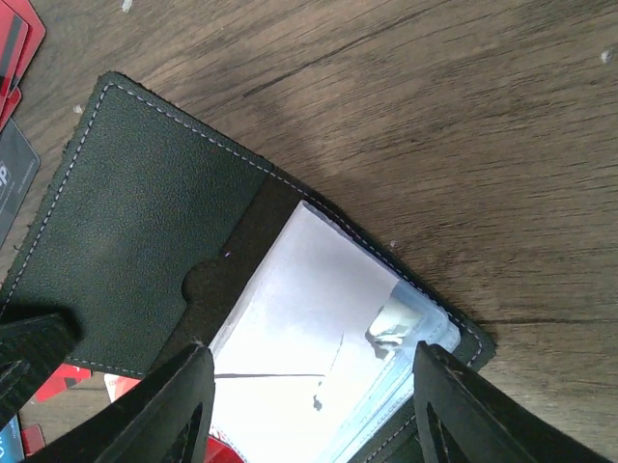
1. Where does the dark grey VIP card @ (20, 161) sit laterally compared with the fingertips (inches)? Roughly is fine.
left: 7 inches
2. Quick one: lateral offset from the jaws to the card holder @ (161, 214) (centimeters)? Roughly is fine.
left: 5 centimeters
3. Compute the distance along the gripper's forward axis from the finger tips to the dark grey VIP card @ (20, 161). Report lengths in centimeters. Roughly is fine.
16 centimeters
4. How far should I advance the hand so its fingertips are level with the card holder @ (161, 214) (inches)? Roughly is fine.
2 inches
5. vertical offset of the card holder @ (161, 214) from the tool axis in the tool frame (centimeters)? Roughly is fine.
up: 2 centimeters
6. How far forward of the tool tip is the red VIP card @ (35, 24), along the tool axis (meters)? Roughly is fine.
0.18 meters
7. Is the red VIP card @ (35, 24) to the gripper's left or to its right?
left
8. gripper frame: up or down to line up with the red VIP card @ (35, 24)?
up
